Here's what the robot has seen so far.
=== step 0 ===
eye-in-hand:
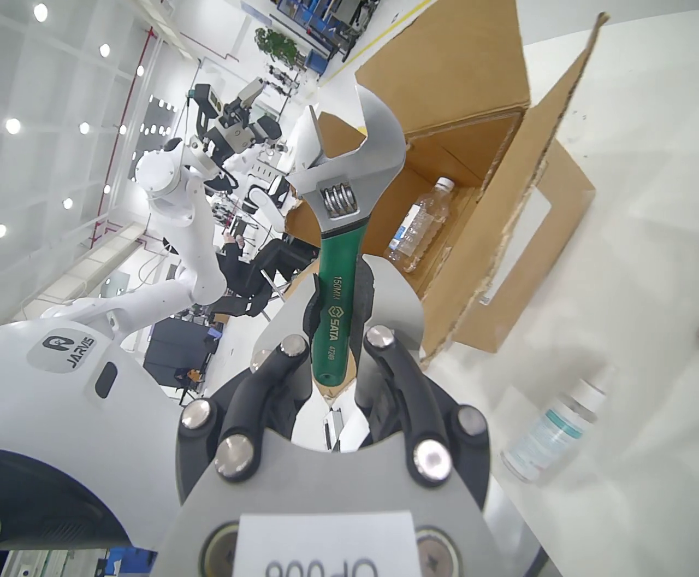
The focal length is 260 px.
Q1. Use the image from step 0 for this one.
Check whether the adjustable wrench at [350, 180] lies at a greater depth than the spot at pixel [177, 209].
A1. no

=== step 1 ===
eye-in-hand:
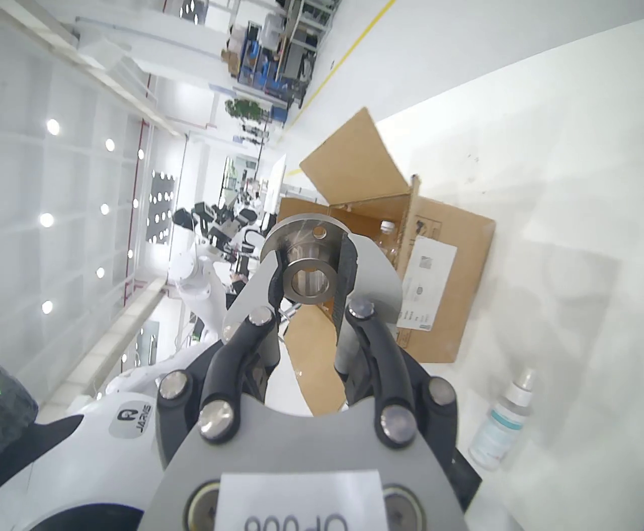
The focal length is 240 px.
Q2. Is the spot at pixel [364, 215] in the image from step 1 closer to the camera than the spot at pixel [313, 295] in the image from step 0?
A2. no

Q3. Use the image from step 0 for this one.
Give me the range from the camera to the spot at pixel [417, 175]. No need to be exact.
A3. 535 mm

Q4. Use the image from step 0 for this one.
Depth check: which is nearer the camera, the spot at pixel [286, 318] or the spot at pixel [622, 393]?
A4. the spot at pixel [286, 318]

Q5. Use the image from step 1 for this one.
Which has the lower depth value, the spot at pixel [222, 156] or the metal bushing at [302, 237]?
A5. the metal bushing at [302, 237]

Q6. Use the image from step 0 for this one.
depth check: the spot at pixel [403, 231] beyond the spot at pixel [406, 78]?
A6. yes

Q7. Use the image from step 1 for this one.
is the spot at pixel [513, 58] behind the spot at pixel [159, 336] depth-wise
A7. no

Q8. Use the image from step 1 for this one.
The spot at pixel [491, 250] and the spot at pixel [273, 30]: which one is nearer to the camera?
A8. the spot at pixel [491, 250]

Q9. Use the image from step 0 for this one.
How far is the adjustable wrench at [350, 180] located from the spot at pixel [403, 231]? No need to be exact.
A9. 395 mm

